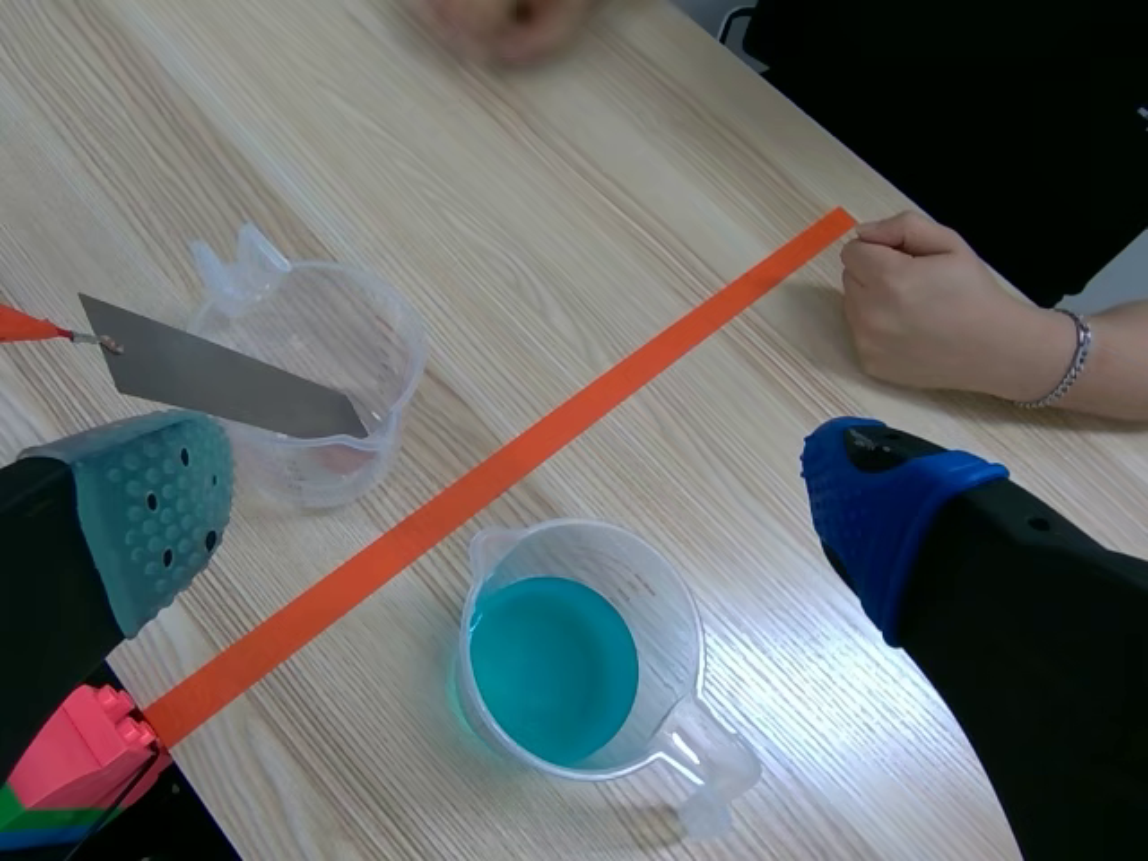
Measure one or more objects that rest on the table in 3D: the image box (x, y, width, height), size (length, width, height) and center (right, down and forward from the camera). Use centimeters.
clear plastic measuring cup: [456, 520, 305, 318]; [16.0, 9.2, 7.5]; [2.2, 10.7, 30.4] cm
clear plastic measuring cup: [188, 224, 237, 285]; [12.8, 11.1, 7.9]; [-12.3, -4.0, 34.3] cm

